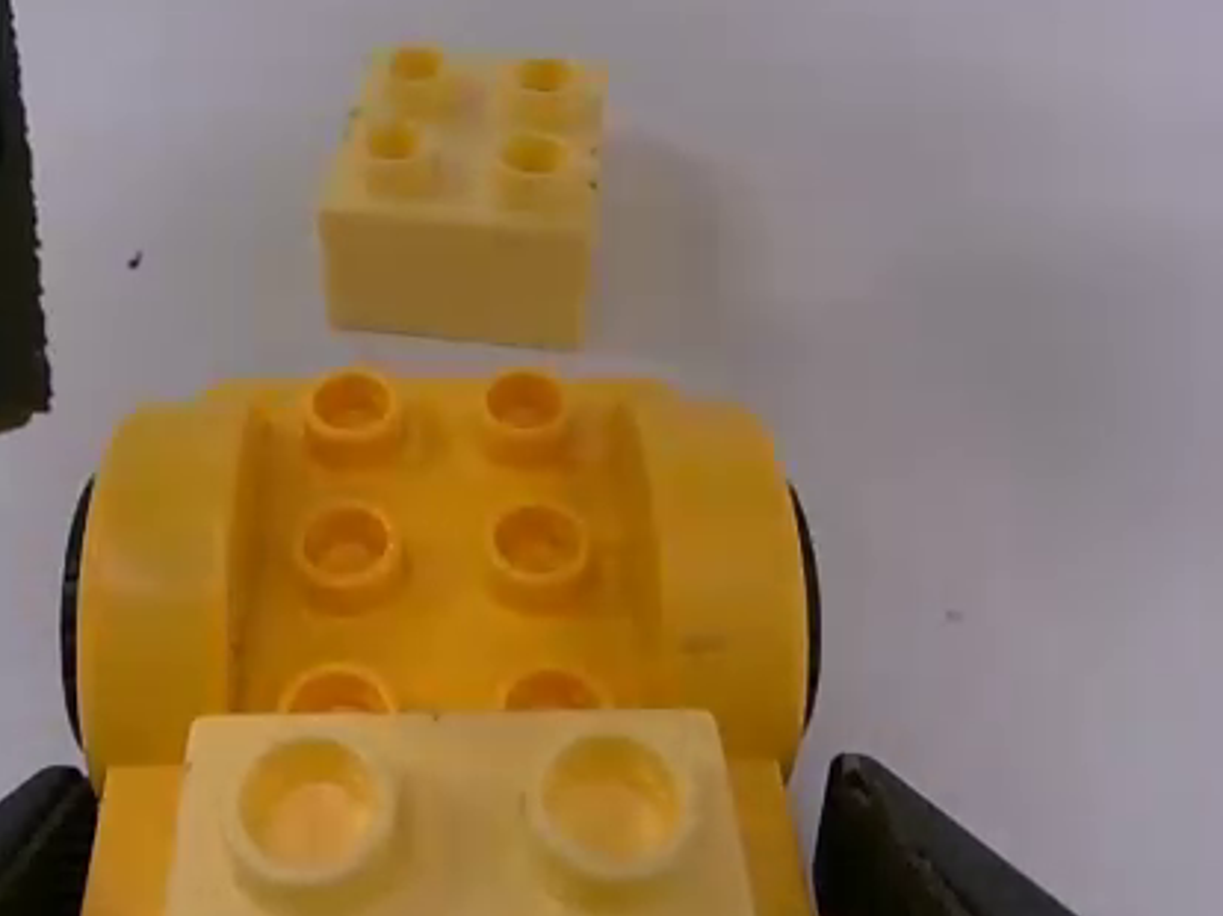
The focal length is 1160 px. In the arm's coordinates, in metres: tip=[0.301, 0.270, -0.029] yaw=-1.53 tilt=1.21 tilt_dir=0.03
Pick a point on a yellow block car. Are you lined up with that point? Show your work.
Yellow block car: pixel (444, 583)
Going straight down, the gripper lands at: (455, 828)
Gap right in the picture ≈ -0.001 m
Gap up in the picture ≈ 0.015 m
Picture right, in the arm's axes = (cos(yaw), sin(yaw)) = (cos(-1.53), sin(-1.53)) = (0.041, -0.999)
Picture up, in the arm's axes = (-sin(yaw), cos(yaw)) = (0.999, 0.041)
Move = gap right × picture right + gap up × picture up = -0.001 × (0.041, -0.999) + 0.015 × (0.999, 0.041) = (0.015, 0.002) m
Target = tip + move = (0.301, 0.270) + (0.015, 0.002) = (0.316, 0.272) m
Length of the move = √(0.015² + 0.002²) = 0.015 m
Lined up (within 0.02 m)? 0.015 < 0.02, so yes
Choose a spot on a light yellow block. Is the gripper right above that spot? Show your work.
Light yellow block: pixel (459, 261)
Going straight down, the gripper lands at: (455, 828)
Gap right in the picture ≈ 0.001 m
Gap up in the picture ≈ 0.068 m
Picture right, in the arm's axes = (cos(yaw), sin(yaw)) = (cos(-1.53), sin(-1.53)) = (0.041, -0.999)
Picture up, in the arm's axes = (-sin(yaw), cos(yaw)) = (0.999, 0.041)
Move = gap right × picture right + gap up × picture up = 0.001 × (0.041, -0.999) + 0.068 × (0.999, 0.041) = (0.068, 0.002) m
Target = tip + move = (0.301, 0.270) + (0.068, 0.002) = (0.369, 0.272) m
Length of the move = √(0.068² + 0.002²) = 0.068 m
Lined up (within 0.02 m)? 0.068 ≥ 0.02, so no
